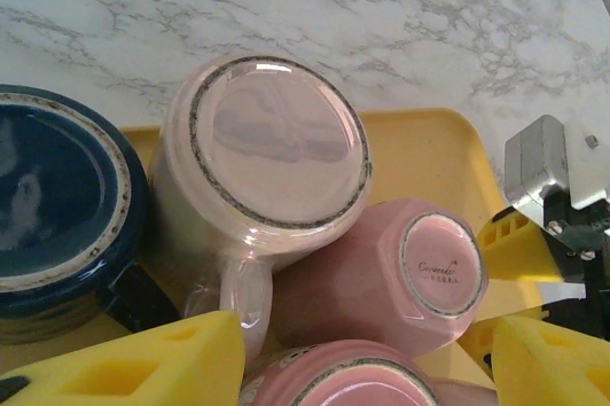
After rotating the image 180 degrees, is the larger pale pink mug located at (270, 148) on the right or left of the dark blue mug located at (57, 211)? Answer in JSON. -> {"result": "left"}
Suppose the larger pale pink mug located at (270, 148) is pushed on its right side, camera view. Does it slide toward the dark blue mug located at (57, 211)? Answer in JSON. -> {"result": "yes"}
